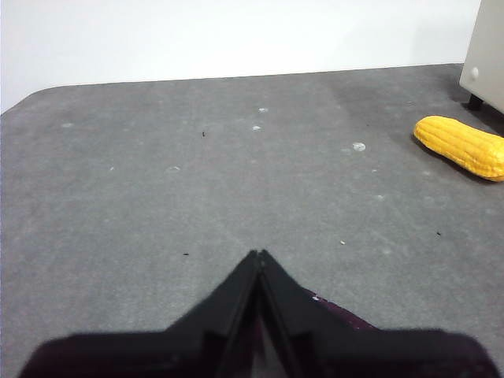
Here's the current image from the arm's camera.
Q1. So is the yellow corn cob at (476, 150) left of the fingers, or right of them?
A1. Right

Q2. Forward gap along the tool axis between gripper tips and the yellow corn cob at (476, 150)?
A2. 10.0 inches

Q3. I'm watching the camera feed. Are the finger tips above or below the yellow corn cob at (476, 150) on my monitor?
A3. Below

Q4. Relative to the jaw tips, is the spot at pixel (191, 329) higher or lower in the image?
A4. Lower

